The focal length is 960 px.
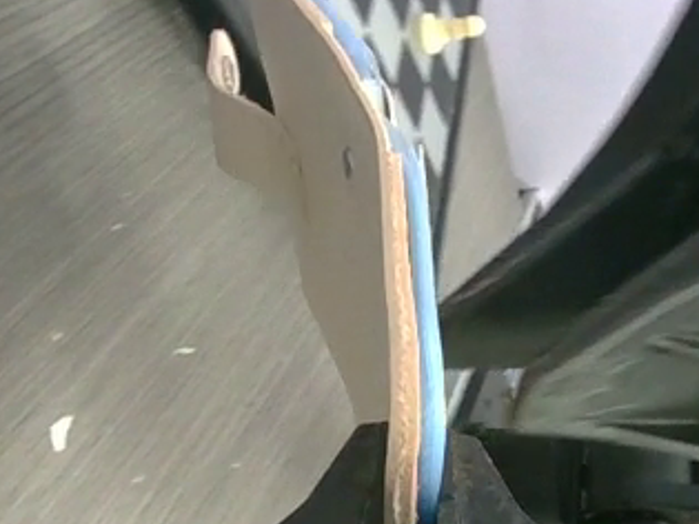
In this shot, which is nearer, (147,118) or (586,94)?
(147,118)

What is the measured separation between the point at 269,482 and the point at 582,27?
0.471m

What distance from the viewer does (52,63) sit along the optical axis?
29.1 centimetres

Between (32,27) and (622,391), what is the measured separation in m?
0.195

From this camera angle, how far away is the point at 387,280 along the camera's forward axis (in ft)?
0.435

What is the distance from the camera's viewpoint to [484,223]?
0.672m

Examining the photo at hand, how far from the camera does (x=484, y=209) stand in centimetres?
67.5

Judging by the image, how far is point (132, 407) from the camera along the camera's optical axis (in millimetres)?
307

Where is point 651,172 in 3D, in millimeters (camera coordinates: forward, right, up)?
(223, 72, 21)

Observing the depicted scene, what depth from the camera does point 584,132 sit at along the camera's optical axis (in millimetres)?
757

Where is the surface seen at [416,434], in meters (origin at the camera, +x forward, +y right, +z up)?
(0.118, 0.008, -0.021)

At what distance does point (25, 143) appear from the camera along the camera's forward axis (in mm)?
278

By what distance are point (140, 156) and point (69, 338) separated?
0.231ft

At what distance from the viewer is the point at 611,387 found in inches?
7.80

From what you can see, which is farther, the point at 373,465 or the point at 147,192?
the point at 147,192

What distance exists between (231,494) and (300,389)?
6.6 cm

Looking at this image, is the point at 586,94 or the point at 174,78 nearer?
the point at 174,78
